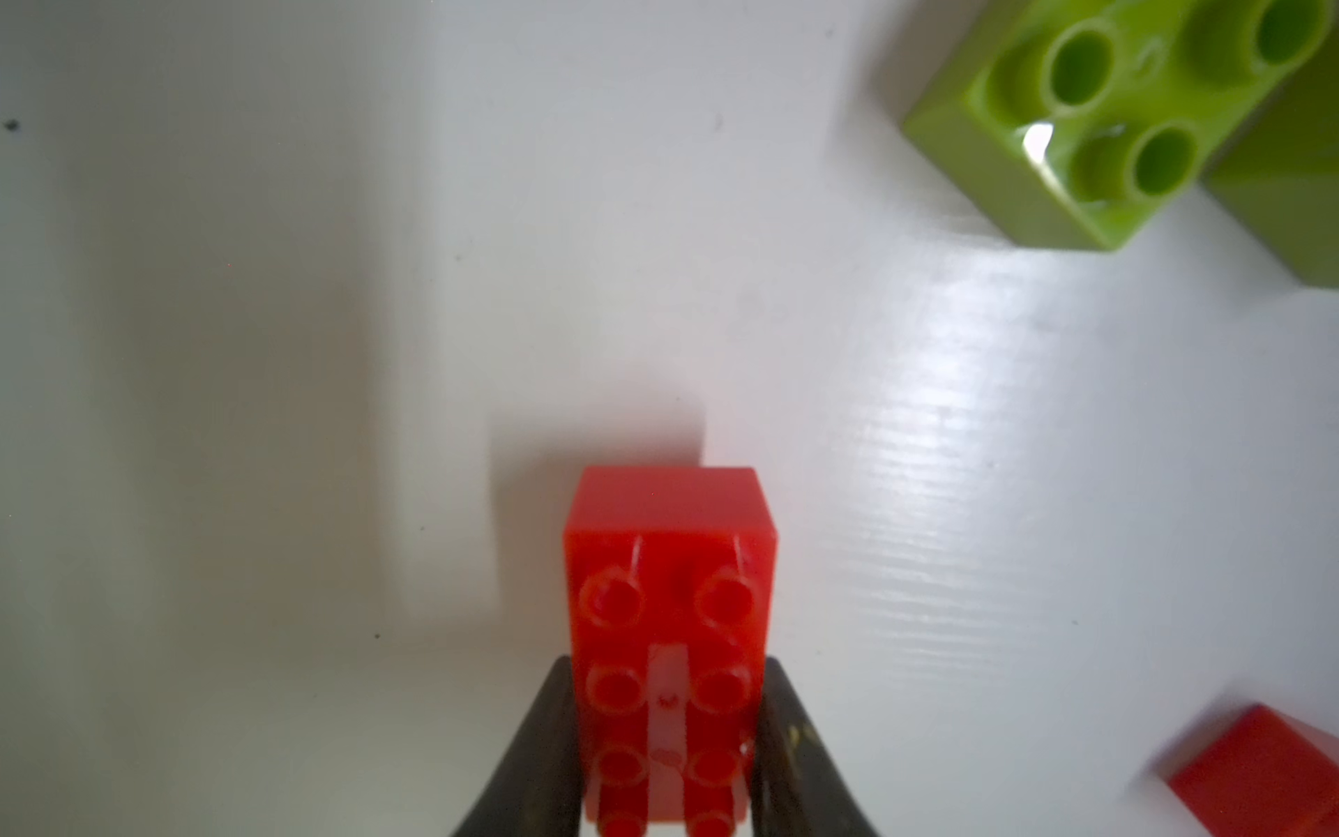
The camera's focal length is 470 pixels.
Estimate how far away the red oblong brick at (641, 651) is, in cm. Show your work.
Physical size: about 3.0 cm
Opposite edges: (571, 651), (765, 651)
Size in the image = 765 - 571 = 194 px
Distance = focal length * physical size / size in the image = 470 * 3.0 / 194 = 7.3 cm
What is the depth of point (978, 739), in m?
0.124
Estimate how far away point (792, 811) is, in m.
0.064
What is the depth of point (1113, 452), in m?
0.095
